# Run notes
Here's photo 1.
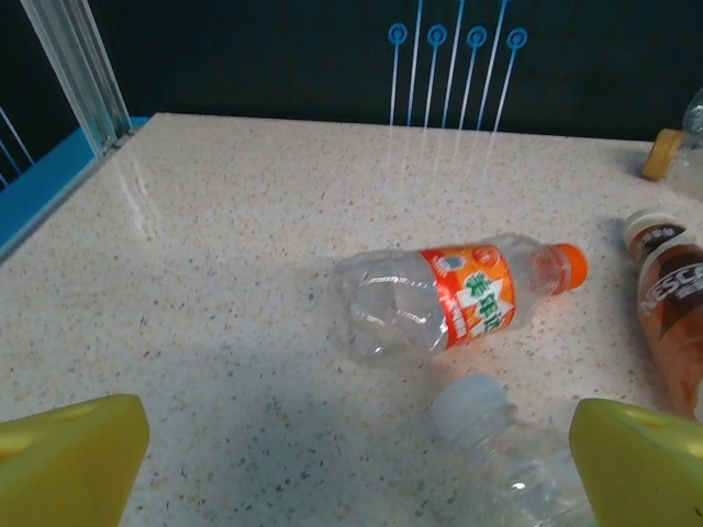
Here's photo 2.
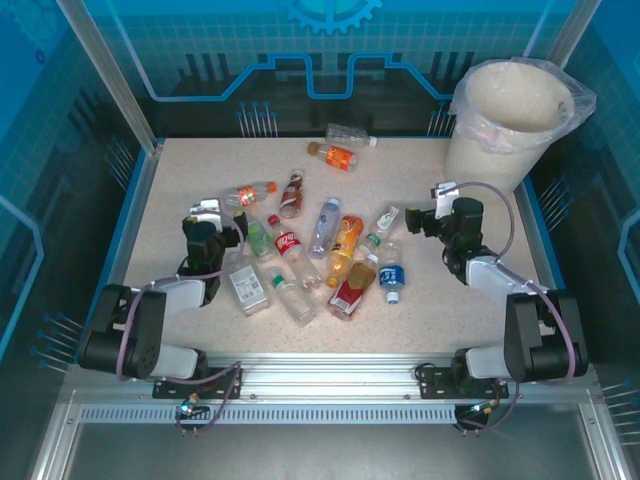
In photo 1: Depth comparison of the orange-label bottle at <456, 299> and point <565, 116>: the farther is point <565, 116>.
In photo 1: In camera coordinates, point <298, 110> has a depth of 46 cm.
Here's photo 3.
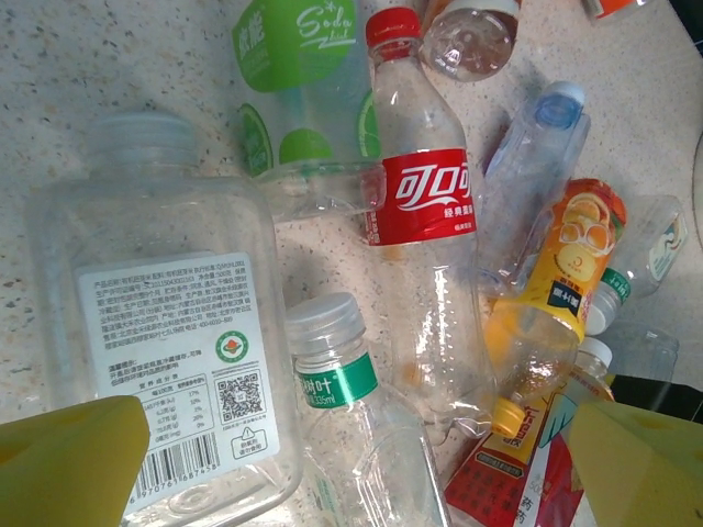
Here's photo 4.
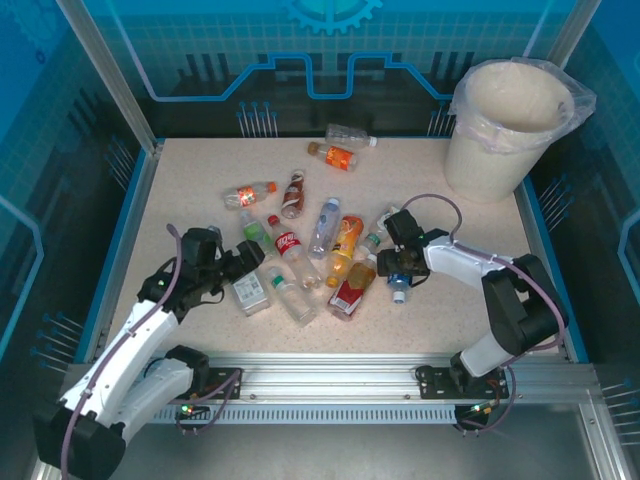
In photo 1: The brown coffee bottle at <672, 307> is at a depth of 22 cm.
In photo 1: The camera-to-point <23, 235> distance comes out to 32 cm.
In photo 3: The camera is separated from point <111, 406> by 8 cm.
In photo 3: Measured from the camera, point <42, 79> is 18 cm away.
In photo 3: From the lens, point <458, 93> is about 31 cm away.
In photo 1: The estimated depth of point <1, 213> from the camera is 36 cm.
